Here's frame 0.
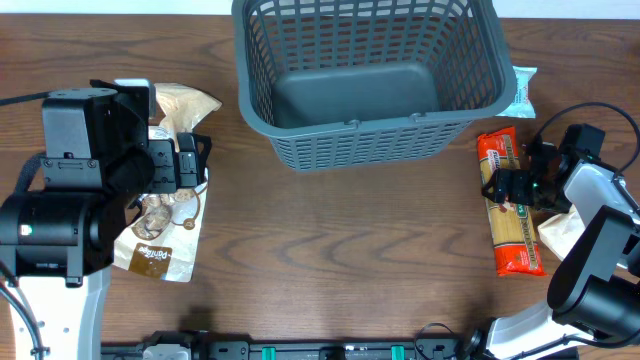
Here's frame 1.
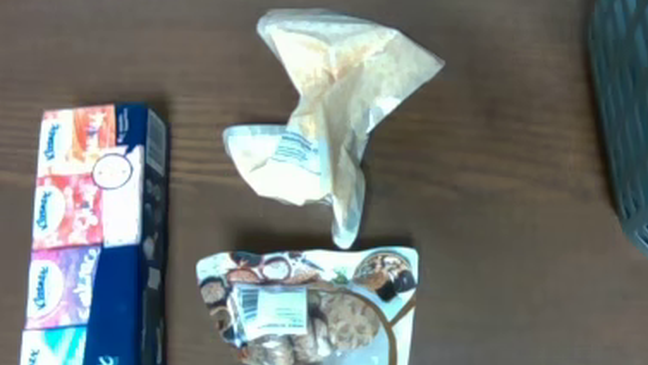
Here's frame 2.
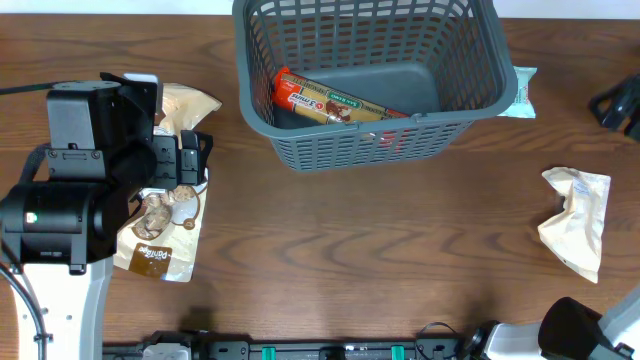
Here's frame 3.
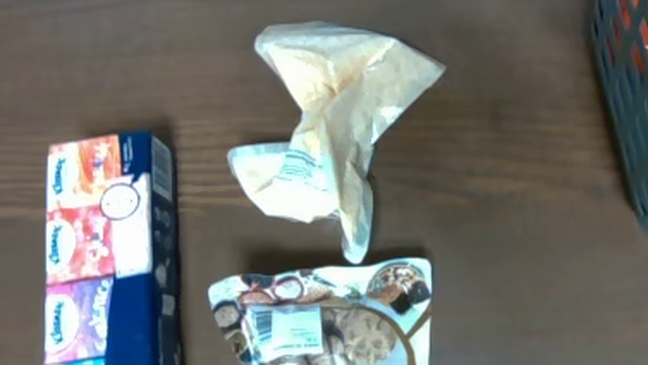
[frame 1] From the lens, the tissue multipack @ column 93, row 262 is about 15.6 inches away.
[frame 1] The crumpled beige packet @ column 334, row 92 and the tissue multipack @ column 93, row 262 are 8.0 inches apart.
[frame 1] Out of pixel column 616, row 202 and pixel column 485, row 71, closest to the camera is pixel column 616, row 202.
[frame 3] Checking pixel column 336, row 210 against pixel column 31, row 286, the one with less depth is pixel column 336, row 210.
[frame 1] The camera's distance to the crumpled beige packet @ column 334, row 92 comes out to 16.4 inches.
